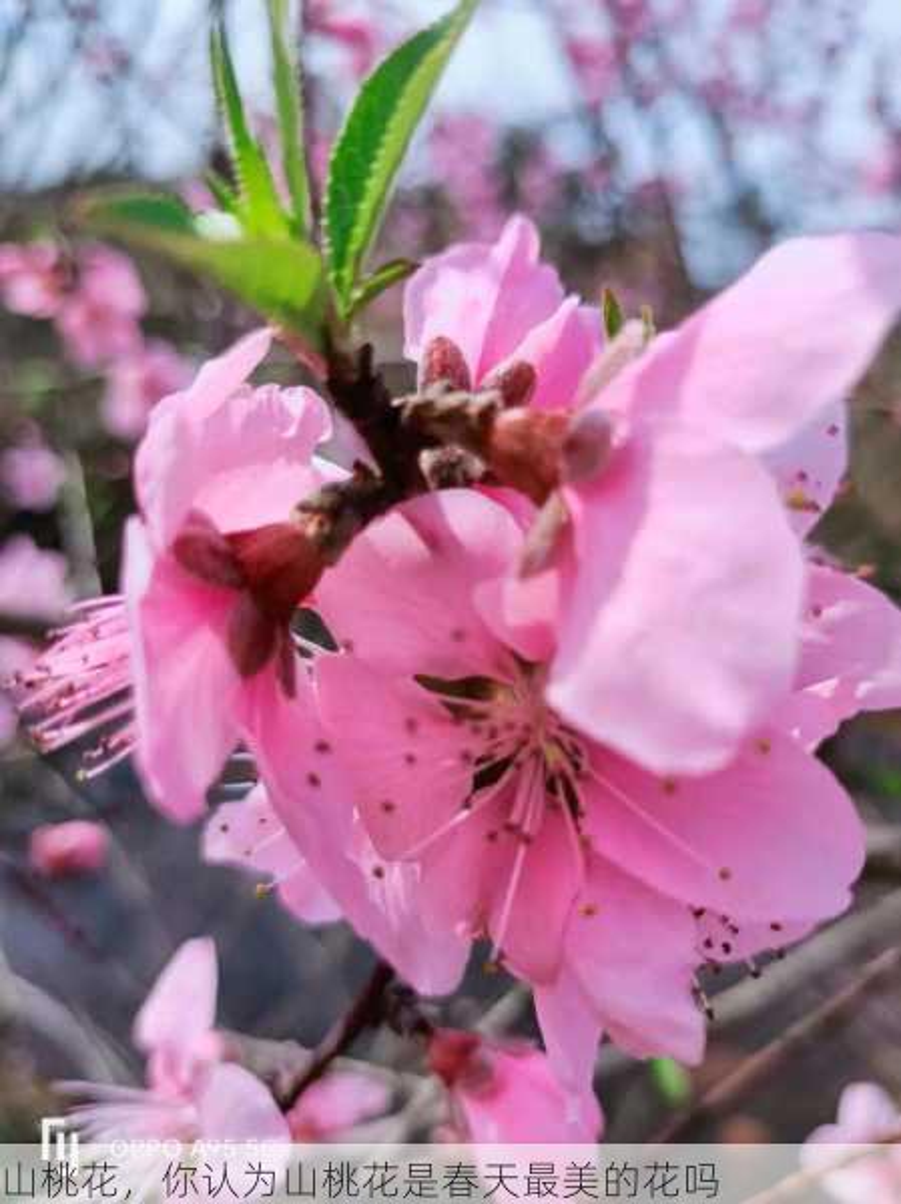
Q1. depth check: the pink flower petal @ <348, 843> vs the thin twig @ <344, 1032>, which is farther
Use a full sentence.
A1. Between the pink flower petal @ <348, 843> and the thin twig @ <344, 1032>, the one lying at greater depth is the thin twig.

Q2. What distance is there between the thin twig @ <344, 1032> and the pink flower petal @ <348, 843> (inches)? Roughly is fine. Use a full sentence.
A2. The segment joining the thin twig @ <344, 1032> and the pink flower petal @ <348, 843> has a length of 3 inches.

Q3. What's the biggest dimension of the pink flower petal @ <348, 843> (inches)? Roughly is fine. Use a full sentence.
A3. At full length, the pink flower petal @ <348, 843> measures close to 1 inch.

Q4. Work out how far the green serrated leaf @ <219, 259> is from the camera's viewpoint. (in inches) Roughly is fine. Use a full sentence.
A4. From the lens, the green serrated leaf @ <219, 259> is about 5 inches away.

